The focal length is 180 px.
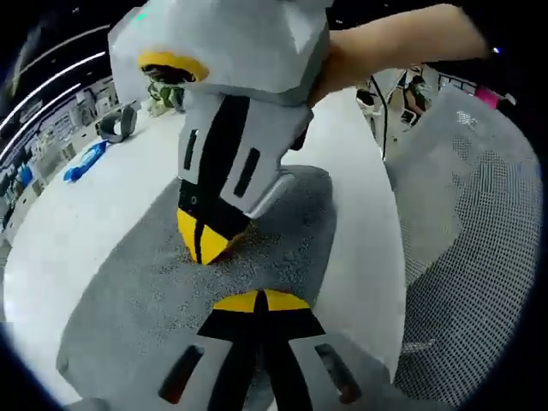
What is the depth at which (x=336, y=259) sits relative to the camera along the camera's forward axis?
0.463 ft

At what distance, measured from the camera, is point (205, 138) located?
0.315 ft

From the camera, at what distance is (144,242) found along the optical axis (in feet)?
0.485

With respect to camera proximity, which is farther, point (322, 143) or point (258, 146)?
point (322, 143)

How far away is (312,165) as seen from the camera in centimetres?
23.9

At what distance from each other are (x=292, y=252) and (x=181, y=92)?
0.624 m

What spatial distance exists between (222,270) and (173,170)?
192mm

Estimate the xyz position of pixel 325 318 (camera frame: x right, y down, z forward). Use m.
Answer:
(0.041, 0.079, 0.107)

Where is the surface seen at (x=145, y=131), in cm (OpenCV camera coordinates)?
(-38.0, -23.6, 42.8)

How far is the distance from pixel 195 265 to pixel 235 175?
85 millimetres

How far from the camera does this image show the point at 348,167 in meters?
0.236

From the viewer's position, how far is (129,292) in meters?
0.109

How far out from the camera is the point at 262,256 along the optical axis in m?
0.134

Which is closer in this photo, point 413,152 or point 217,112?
point 217,112

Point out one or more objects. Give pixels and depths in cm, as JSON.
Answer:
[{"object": "towel", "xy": [175, 287], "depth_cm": 12.0}]

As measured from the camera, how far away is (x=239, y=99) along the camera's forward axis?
0.272ft

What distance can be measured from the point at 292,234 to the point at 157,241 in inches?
4.93

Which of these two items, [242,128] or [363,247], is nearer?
[242,128]
